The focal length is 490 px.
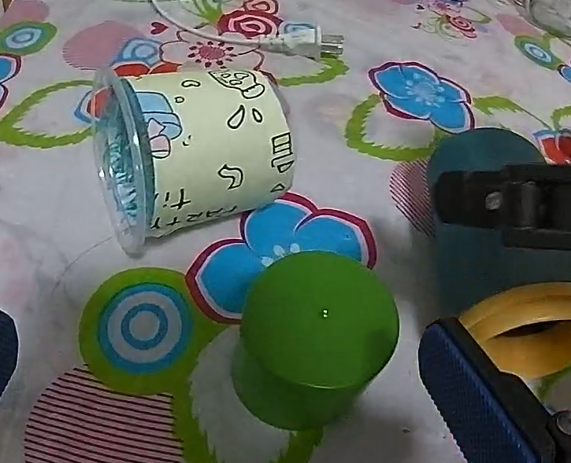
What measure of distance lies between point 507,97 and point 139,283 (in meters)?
0.294

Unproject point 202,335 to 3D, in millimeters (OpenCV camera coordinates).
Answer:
(-32, 42, 188)

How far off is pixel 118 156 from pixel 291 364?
0.427 feet

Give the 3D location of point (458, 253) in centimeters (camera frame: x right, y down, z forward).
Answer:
(7.2, 1.0, 19.3)

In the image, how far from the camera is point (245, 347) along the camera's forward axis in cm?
14.1

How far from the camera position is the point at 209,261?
209 mm

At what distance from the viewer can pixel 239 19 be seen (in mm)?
350

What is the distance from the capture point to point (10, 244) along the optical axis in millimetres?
195

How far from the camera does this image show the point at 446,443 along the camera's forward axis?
0.565 feet

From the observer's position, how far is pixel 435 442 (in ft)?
0.564

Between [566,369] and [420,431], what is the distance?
8.5 centimetres

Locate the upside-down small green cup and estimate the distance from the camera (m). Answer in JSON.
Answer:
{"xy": [317, 335], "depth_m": 0.146}

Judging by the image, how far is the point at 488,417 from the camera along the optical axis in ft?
0.277

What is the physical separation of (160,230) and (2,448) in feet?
0.347

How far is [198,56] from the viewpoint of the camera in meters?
0.308

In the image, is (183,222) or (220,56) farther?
(220,56)

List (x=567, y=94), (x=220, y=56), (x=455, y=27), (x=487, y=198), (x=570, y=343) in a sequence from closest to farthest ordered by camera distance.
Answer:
(x=487, y=198), (x=570, y=343), (x=220, y=56), (x=567, y=94), (x=455, y=27)

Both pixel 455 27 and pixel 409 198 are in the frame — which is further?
pixel 455 27
